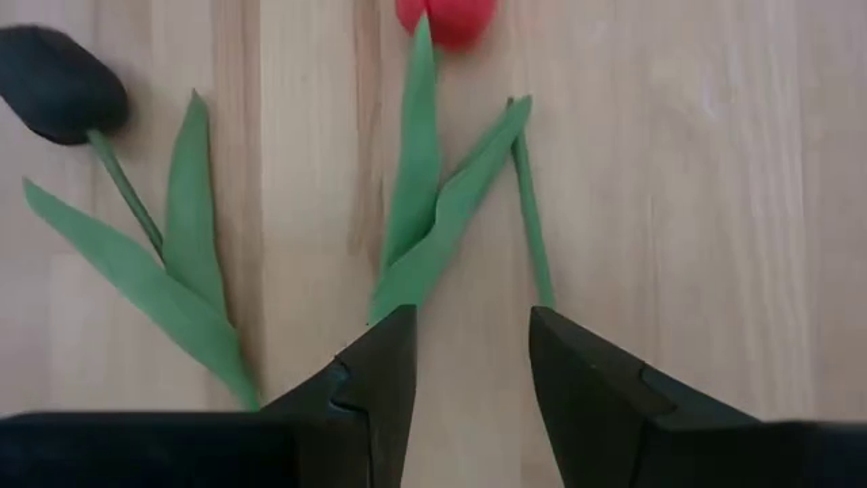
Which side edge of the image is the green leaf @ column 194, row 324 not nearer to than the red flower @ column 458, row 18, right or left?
Right.
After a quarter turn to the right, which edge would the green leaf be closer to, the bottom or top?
Top.
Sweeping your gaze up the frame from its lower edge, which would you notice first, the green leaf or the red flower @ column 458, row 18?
The green leaf.
